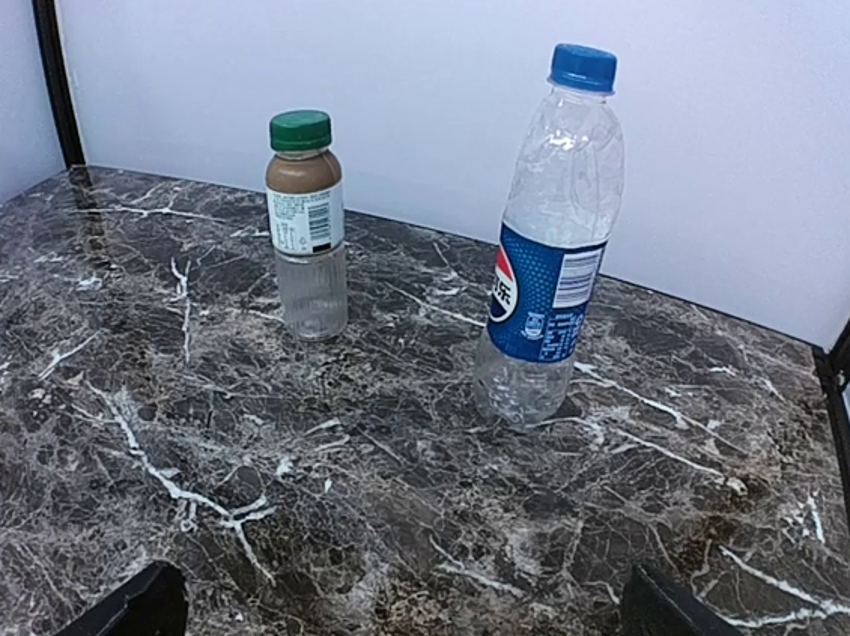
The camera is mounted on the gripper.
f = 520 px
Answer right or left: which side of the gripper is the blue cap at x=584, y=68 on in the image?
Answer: right
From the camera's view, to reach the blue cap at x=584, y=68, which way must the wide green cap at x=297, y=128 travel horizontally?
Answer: right
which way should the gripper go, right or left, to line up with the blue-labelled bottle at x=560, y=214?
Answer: right
